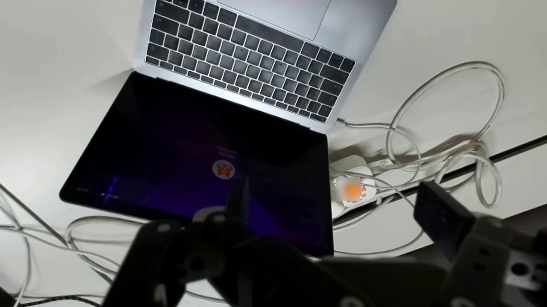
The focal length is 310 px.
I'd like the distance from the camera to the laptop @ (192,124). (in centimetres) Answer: 41.6 cm
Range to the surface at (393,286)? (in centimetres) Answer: 8.6 cm
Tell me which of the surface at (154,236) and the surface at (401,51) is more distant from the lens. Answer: the surface at (401,51)
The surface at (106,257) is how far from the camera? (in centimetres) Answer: 61.2 cm
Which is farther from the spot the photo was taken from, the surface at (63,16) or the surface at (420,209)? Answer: the surface at (63,16)
